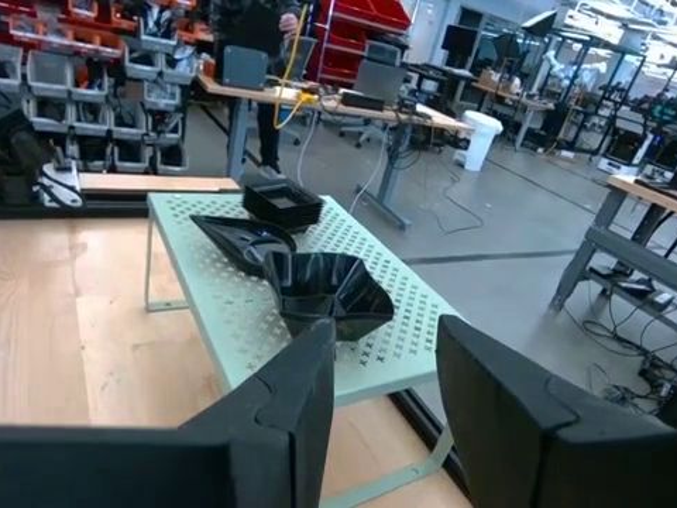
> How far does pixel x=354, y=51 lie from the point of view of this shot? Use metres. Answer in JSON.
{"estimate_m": 4.89}
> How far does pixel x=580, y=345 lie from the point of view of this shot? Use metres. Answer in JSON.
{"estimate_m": 2.41}
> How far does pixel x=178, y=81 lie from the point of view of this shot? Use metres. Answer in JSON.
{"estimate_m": 2.10}
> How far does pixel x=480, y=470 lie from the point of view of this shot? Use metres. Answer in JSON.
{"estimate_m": 0.08}
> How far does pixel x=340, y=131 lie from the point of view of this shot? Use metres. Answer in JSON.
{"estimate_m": 5.20}
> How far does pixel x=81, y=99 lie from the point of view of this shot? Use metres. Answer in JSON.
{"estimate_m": 2.00}
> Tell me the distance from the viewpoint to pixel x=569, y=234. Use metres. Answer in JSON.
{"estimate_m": 3.95}
